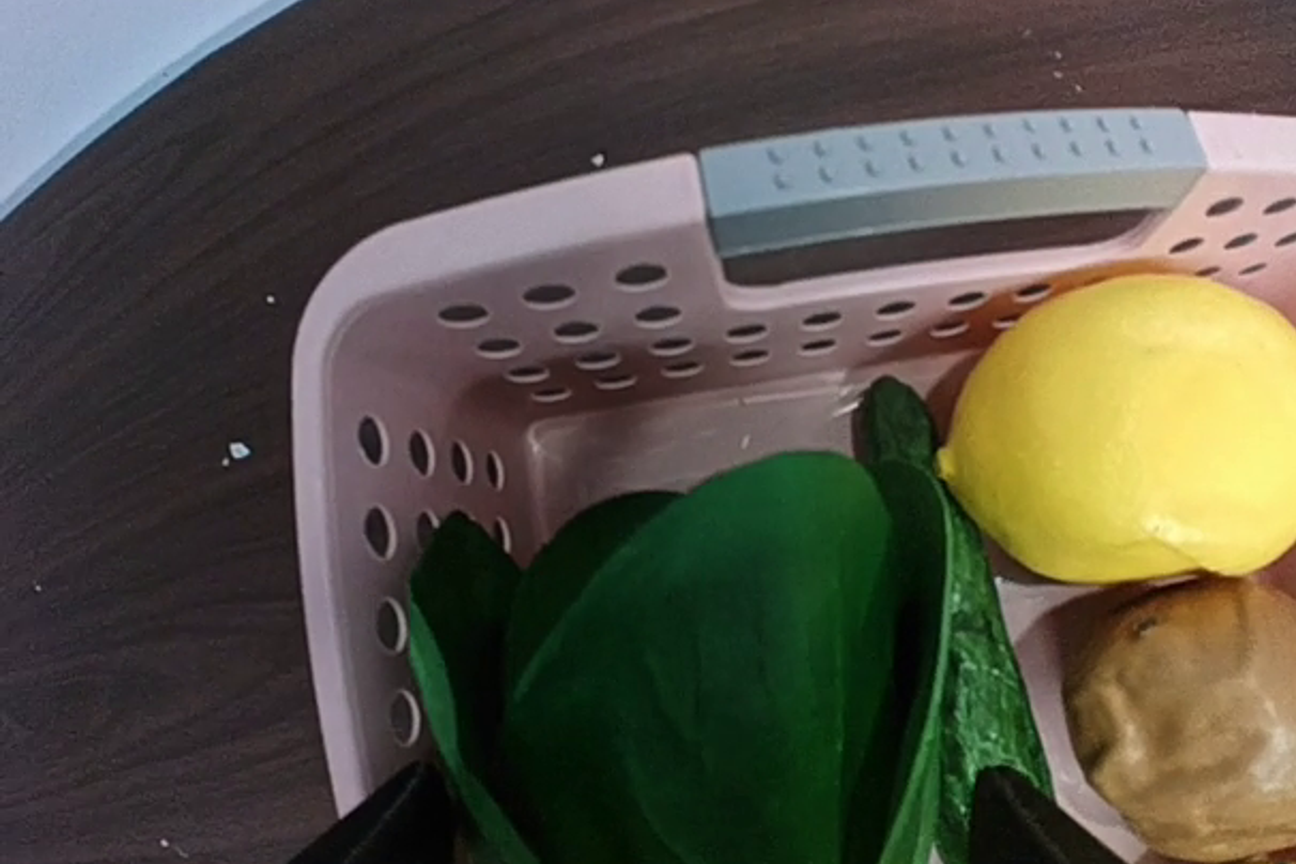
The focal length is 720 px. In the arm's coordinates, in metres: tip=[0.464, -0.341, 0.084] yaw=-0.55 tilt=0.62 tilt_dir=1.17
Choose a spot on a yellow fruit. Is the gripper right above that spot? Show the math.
Yellow fruit: pixel (1143, 428)
Spot straight below the gripper: (710, 812)
Gap right in the image ≈ 0.072 m
Gap up in the image ≈ 0.056 m
Image right, in the arm's axes = (cos(yaw), sin(yaw)) = (cos(-0.55), sin(-0.55)) = (0.853, -0.523)
Image up, in the arm's axes = (-sin(yaw), cos(yaw)) = (0.523, 0.853)
Move = gap right * image right + gap up * image up = 0.072 * (0.853, -0.523) + 0.056 * (0.523, 0.853) = (0.091, 0.010) m
Goal = tip + move = (0.464, -0.341) + (0.091, 0.010) = (0.555, -0.331) m
Distance to move = sqrt(0.091^2 + 0.010^2) = 0.092 m
Lined up (within 0.02 m)? 0.092 >= 0.02, so no
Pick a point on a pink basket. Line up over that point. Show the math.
Pink basket: pixel (520, 358)
Spot straight below the gripper: (710, 812)
Gap right in the image ≈ -0.037 m
Gap up in the image ≈ 0.074 m
Image right, in the arm's axes = (cos(yaw), sin(yaw)) = (cos(-0.55), sin(-0.55)) = (0.853, -0.523)
Image up, in the arm's axes = (-sin(yaw), cos(yaw)) = (0.523, 0.853)
Move = gap right * image right + gap up * image up = -0.037 * (0.853, -0.523) + 0.074 * (0.523, 0.853) = (0.007, 0.082) m
Goal = tip + move = (0.464, -0.341) + (0.007, 0.082) = (0.471, -0.259) m
Distance to move = sqrt(0.007^2 + 0.082^2) = 0.082 m
Already lined up (within 0.02 m)? 0.082 >= 0.02, so no
